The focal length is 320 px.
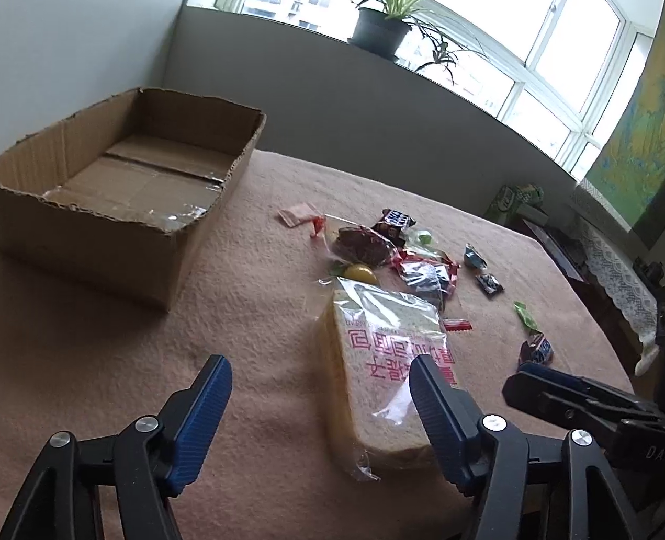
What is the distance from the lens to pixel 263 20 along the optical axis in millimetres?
569

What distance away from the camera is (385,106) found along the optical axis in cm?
76.8

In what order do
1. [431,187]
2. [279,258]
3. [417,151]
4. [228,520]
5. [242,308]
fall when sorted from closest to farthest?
[228,520]
[242,308]
[279,258]
[417,151]
[431,187]

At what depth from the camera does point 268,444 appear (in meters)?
0.135

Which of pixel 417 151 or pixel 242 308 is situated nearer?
pixel 242 308

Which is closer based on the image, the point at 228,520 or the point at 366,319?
the point at 228,520

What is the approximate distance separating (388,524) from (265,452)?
7.3 centimetres

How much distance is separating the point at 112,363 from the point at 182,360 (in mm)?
39

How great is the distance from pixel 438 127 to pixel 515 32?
124.7 cm

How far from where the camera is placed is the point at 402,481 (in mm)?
142

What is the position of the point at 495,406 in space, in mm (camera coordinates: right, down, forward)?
(125, 104, 207)

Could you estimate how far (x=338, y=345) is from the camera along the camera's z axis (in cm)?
16.1

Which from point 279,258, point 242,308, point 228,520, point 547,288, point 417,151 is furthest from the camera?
point 417,151

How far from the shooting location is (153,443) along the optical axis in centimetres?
6.4

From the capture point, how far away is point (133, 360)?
138 millimetres

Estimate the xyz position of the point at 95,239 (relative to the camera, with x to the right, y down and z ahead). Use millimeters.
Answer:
(-115, -16, 126)

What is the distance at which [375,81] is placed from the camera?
72.0 cm

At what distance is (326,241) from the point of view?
0.282 meters

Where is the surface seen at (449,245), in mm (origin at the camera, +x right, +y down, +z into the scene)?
(149, -31, 389)

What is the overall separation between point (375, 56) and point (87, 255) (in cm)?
79.1

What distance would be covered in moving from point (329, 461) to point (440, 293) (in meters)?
0.158

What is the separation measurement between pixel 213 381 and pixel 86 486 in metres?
0.055

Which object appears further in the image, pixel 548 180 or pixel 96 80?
pixel 548 180
